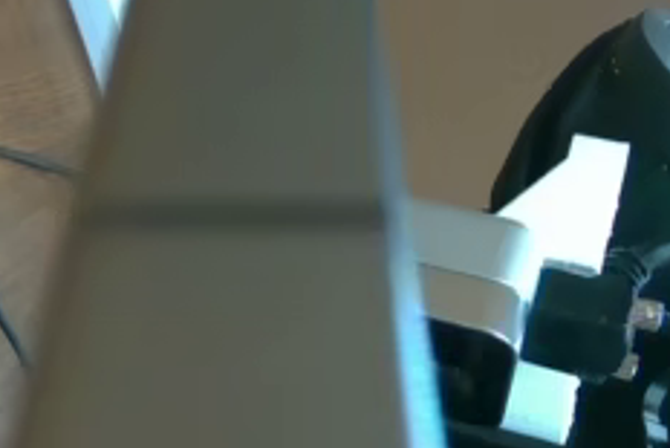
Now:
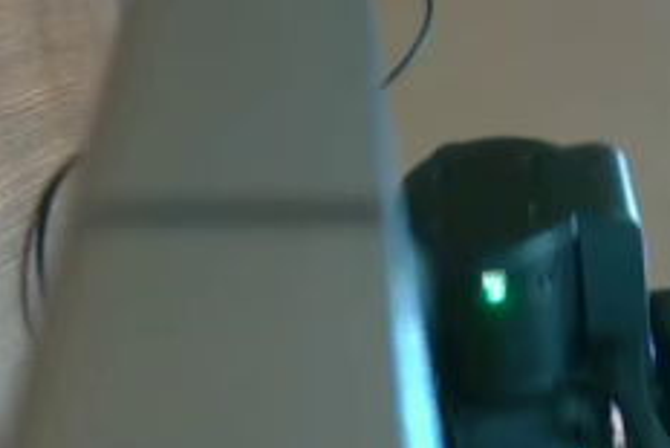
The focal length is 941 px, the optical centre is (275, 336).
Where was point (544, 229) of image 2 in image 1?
hidden
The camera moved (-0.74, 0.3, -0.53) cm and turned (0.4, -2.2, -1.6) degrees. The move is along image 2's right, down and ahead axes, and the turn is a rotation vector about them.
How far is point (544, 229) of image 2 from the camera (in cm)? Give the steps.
Match in image 1: hidden, so can't triangulate
Depth by eye ≈ 25.4 cm
